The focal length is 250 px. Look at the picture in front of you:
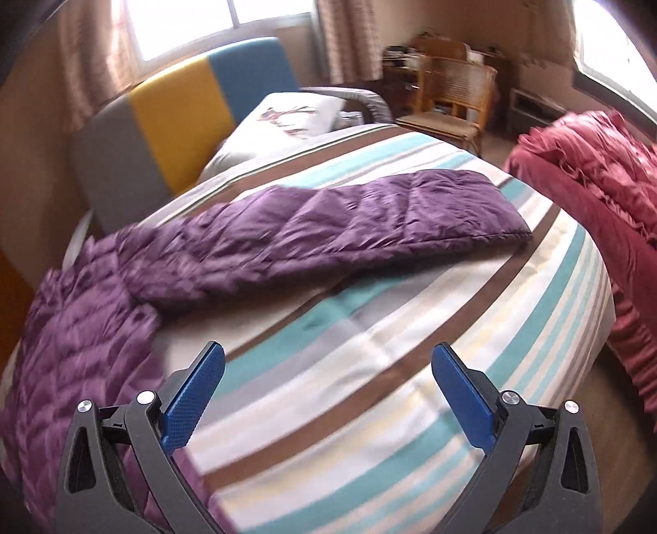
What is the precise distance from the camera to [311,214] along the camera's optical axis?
9.24 inches

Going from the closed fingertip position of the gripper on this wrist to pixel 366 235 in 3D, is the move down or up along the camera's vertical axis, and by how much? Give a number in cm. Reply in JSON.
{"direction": "up", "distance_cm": 7.0}

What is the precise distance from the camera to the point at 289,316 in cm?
18.8

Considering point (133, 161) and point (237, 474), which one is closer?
point (237, 474)

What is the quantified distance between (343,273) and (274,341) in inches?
3.04

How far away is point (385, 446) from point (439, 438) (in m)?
0.033

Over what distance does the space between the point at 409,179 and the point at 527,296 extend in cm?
17.5

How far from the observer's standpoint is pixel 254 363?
0.547 ft

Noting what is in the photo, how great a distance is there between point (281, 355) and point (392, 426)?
0.289ft

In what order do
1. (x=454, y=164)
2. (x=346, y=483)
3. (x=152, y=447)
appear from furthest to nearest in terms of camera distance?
(x=454, y=164) > (x=346, y=483) > (x=152, y=447)

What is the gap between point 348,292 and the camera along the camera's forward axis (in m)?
0.194

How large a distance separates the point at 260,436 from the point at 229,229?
7.18 inches

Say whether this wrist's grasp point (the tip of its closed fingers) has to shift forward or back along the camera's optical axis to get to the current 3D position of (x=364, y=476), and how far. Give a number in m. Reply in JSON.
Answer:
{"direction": "back", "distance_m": 0.022}

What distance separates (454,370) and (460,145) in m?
1.095

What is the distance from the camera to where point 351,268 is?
0.198 meters

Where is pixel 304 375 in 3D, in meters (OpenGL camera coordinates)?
(-0.015, -0.066, -0.156)

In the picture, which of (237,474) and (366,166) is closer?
(237,474)

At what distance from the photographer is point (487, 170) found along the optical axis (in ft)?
0.977

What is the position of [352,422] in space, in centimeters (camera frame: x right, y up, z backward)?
(1.4, -8.8, -13.1)

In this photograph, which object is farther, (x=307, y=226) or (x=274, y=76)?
(x=274, y=76)

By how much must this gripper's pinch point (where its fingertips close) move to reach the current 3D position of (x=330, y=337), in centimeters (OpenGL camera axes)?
(0.1, -0.7, -4.2)

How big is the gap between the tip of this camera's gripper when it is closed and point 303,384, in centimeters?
4.5

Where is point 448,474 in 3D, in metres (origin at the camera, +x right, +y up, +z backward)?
(0.068, -0.112, -0.097)

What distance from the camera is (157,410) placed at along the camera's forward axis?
60 mm

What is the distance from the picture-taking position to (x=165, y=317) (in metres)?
0.205

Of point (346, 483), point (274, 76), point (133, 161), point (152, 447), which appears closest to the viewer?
point (152, 447)

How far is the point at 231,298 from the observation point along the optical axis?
208 mm
